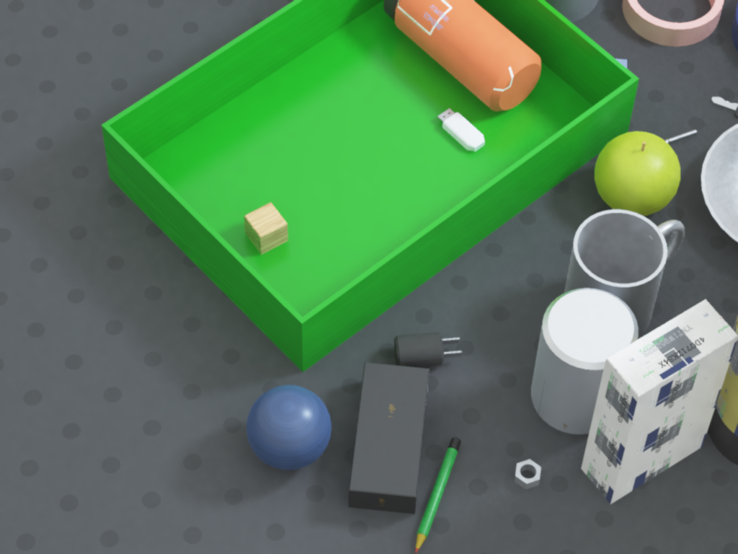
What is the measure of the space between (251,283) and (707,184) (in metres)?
0.409

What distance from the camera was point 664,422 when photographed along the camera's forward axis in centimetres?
149.3

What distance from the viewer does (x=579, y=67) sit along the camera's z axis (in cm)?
176.0

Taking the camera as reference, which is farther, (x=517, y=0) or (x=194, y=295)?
(x=517, y=0)

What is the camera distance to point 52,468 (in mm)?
1570

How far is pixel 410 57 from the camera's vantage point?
180.5 cm

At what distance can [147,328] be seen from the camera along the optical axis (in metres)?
1.644

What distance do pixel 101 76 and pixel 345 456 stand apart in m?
0.446

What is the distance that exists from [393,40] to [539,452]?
0.439 meters

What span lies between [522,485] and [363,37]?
0.476 metres

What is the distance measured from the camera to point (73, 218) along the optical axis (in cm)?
170.4

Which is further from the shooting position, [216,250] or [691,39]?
[691,39]

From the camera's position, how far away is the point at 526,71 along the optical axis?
5.695 feet

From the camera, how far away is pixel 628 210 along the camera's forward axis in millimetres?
1682

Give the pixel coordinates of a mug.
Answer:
[623, 258]

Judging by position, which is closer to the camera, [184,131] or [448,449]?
[448,449]

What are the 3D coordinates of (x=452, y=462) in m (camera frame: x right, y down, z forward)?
(0.066, 0.147, 1.572)

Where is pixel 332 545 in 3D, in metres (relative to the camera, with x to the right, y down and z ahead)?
(-0.028, 0.208, 1.538)

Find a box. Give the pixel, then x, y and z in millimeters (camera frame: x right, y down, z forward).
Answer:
(388, 438), at (16, 126, 1556)
